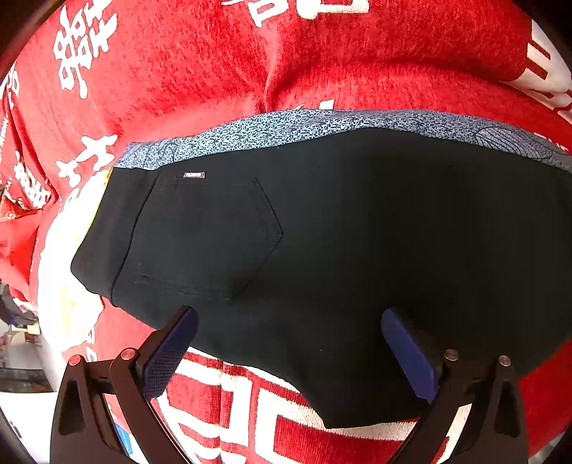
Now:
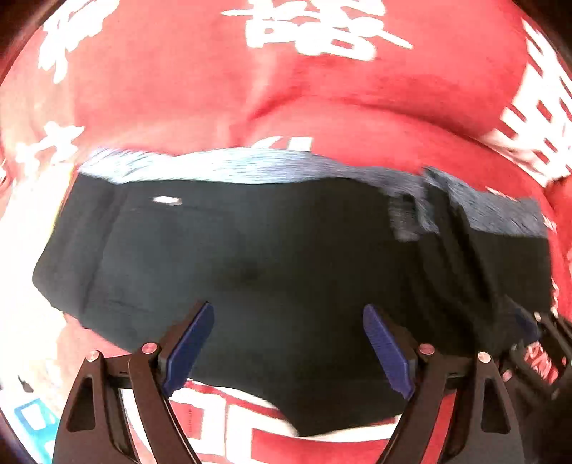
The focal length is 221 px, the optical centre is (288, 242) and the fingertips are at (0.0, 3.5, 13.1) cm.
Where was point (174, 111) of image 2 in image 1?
[198, 103]
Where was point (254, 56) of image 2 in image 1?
[260, 34]
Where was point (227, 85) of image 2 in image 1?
[242, 67]
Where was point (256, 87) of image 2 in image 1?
[269, 62]
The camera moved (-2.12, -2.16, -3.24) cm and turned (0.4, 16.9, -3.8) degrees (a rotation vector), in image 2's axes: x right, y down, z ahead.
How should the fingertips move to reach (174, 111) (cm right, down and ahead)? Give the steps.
Match in image 1: (198, 103)
Lens distortion: too large to triangulate
Estimated depth ≈ 21.8 cm
Right of the camera ≈ -14.5 cm
Down from the camera ≈ -16.8 cm
Offset = (right, down, depth) - fingertips = (-14.5, -16.8, 21.8) - (0.0, 3.5, 13.1) = (-14.5, -20.3, 8.7) cm
Is that point where the fingertips would close? no
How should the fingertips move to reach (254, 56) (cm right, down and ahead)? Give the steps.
Match in image 1: (260, 34)
Lens distortion: too large to triangulate
Estimated depth ≈ 16.7 cm
Right of the camera ≈ -3.6 cm
Down from the camera ≈ -19.3 cm
Offset = (right, down, depth) - fingertips = (-3.6, -19.3, 16.7) - (0.0, 3.5, 13.1) = (-3.6, -22.8, 3.6) cm
Is that point where the fingertips would close? no
